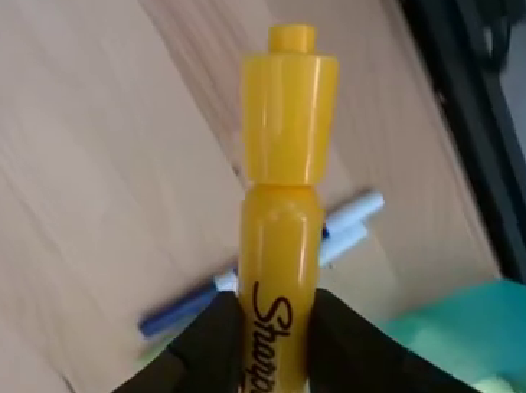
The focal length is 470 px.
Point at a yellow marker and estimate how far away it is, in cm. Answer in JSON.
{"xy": [290, 75], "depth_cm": 8.3}
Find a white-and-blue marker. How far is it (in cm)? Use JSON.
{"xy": [345, 231], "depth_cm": 22.8}
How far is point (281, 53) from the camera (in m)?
0.083
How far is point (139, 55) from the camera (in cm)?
20.4
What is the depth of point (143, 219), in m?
0.228
